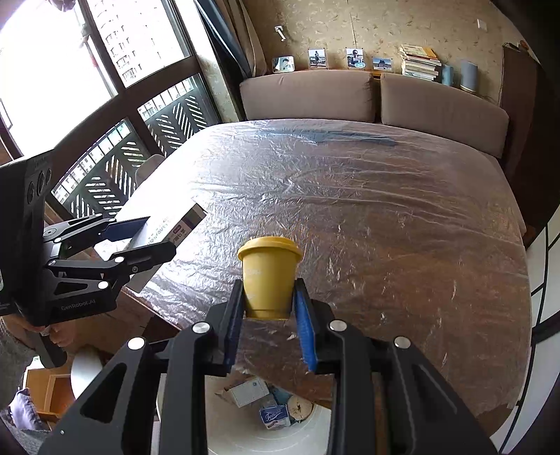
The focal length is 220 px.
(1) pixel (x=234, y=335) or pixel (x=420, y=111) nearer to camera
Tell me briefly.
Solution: Looks like pixel (x=234, y=335).
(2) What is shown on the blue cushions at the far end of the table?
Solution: The cushions are brownish-grey, not blue, and look plain.
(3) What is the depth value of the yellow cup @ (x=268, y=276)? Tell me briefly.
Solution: I'd say 10.8 cm.
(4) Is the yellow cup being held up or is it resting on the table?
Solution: The cup is held up between the black gripper fingers.
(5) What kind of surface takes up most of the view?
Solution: A dark, shiny, wrinkled tabletop or covering
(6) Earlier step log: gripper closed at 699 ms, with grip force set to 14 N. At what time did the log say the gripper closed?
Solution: 699 ms
